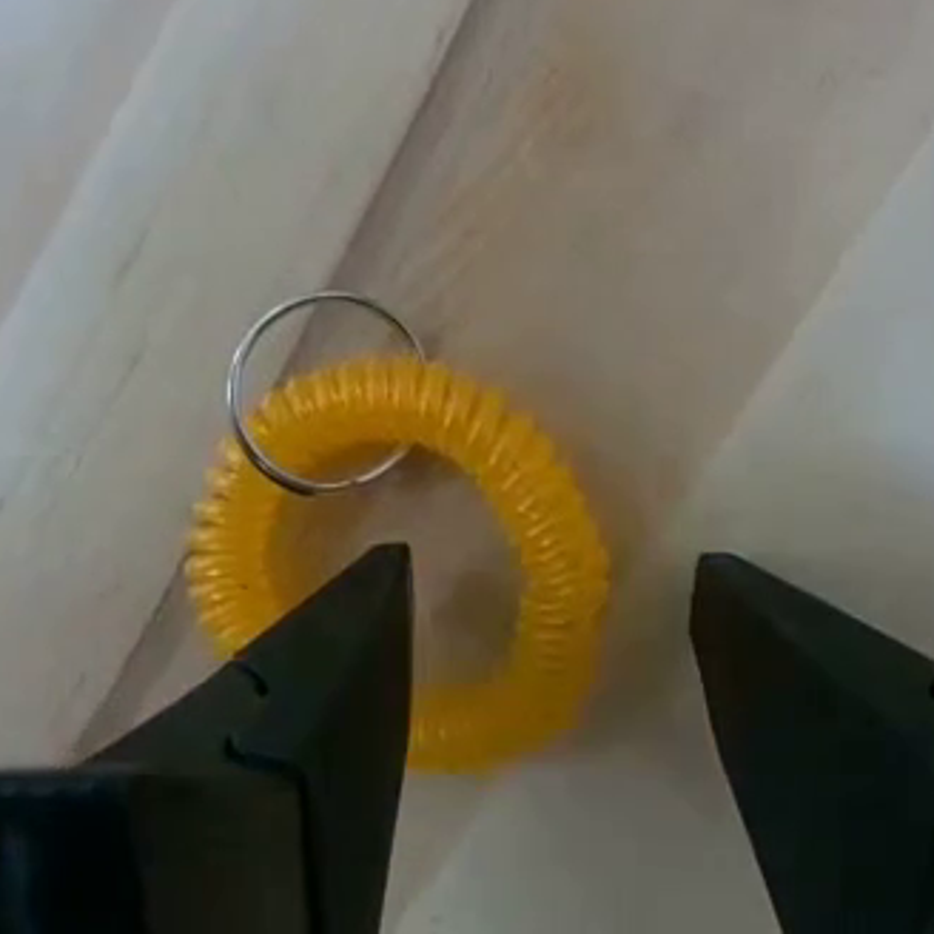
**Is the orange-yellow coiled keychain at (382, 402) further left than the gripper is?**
Yep

